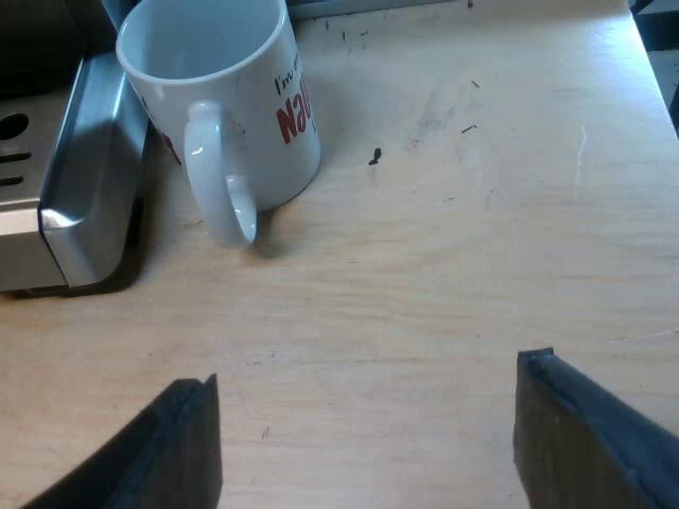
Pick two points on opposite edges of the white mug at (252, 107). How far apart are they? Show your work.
True span ≈ 7.4 cm
Edge pixels: (159, 131), (306, 94)
Span in pixels = sqrt((306 - 159)^2 + (131 - 94)^2) = 152 px
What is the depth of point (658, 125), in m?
0.35
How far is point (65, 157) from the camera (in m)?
0.32
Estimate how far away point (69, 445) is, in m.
0.30
